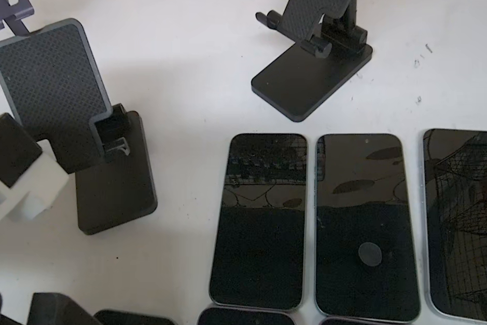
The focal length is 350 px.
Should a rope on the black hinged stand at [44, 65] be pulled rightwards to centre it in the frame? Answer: Yes
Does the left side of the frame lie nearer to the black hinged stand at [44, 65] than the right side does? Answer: Yes
